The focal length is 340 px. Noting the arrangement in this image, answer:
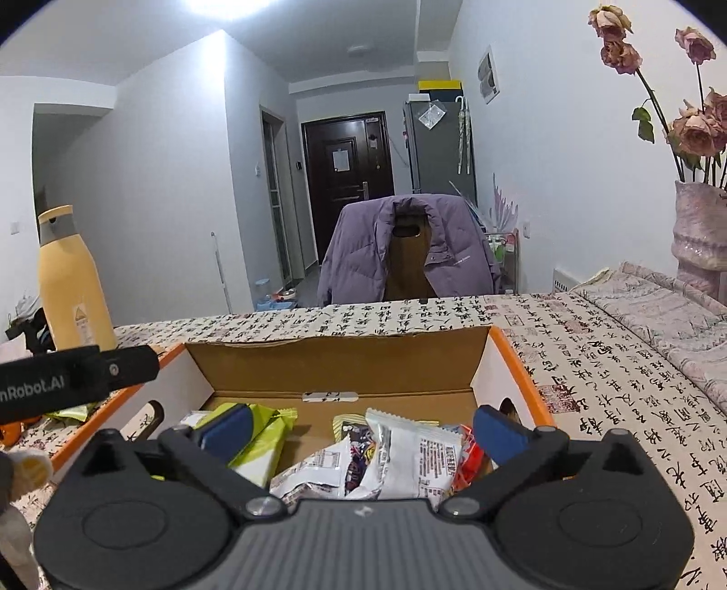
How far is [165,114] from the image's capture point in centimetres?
213.0

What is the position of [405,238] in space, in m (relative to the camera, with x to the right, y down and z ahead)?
(0.138, -0.297, 1.097)

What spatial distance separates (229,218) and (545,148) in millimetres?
2302

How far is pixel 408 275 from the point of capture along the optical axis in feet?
3.710

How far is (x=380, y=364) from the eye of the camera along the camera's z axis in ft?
1.043

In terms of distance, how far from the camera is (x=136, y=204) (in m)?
2.450

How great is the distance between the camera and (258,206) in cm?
293.9

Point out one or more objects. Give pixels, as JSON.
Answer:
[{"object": "yellow flask", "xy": [73, 282]}]

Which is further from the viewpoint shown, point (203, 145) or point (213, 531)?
point (203, 145)

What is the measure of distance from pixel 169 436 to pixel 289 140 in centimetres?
441.3

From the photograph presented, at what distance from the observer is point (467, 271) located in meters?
1.055

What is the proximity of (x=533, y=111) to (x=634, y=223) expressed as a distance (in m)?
0.882

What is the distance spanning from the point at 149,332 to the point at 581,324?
80.4 centimetres

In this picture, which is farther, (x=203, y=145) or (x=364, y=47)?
(x=364, y=47)

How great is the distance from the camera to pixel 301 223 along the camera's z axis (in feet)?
13.897

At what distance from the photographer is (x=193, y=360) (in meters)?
0.344

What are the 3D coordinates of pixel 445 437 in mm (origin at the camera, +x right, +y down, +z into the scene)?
(48, 64, 188)
